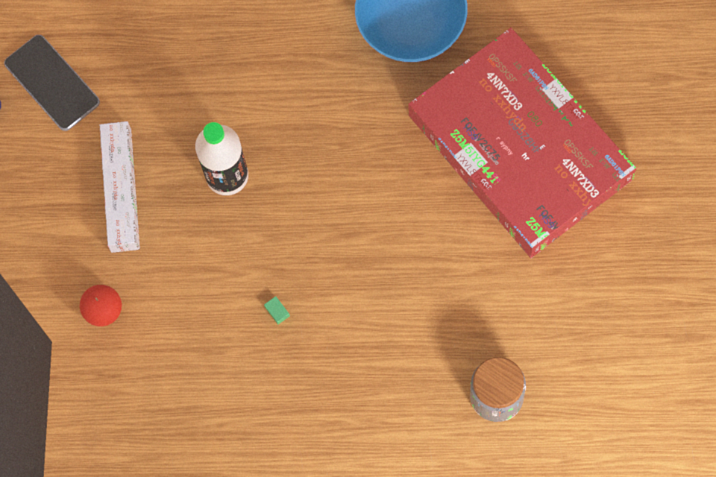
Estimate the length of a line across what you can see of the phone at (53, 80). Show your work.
True span ~ 7.7 cm
Opposite edges: (34, 98), (70, 66)
Apparent span = sqrt((70 - 34)**2 + (98 - 66)**2) = 48 px
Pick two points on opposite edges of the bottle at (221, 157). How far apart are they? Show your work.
True span ~ 6.6 cm
Opposite edges: (200, 164), (242, 152)
Apparent span = sqrt((242 - 200)**2 + (164 - 152)**2) = 44 px
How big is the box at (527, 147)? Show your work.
True span ~ 30.4 cm
Opposite edges: (458, 67), (585, 215)
Apparent span = sqrt((585 - 458)**2 + (215 - 67)**2) = 195 px
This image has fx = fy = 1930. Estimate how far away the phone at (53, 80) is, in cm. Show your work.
Depth = focal length * true span / apparent span = 1930 * 7.7 / 48 = 309.6 cm
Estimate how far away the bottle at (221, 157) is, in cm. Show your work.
Depth = focal length * true span / apparent span = 1930 * 6.6 / 44 = 289.5 cm
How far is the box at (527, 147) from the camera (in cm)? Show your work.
Depth = focal length * true span / apparent span = 1930 * 30.4 / 195 = 300.9 cm
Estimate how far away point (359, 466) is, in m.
2.85
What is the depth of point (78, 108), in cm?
303.3
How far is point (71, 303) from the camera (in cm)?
294.4
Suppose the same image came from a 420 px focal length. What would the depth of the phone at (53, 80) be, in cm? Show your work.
Depth = focal length * true span / apparent span = 420 * 7.7 / 48 = 67.4 cm
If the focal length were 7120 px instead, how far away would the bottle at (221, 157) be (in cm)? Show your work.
Depth = focal length * true span / apparent span = 7120 * 6.6 / 44 = 1068.0 cm
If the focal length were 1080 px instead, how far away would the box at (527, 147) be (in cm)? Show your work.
Depth = focal length * true span / apparent span = 1080 * 30.4 / 195 = 168.4 cm
